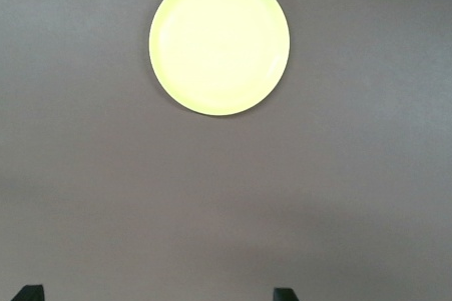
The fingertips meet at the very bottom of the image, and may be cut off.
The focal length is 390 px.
> how far in front of the tool tip is the yellow plate at [218, 39], along the approach
Options: 89 millimeters | 778 millimeters | 184 millimeters | 378 millimeters
378 millimeters
> How far is the yellow plate at [218, 39] displaced sideways from the gripper fingers?
Options: right: 55 millimeters | left: 55 millimeters
right: 55 millimeters
> Please tell me how far I should go up or down in the gripper's own frame to center on the yellow plate at [218, 39].
Options: down: 175 millimeters | up: 175 millimeters
up: 175 millimeters
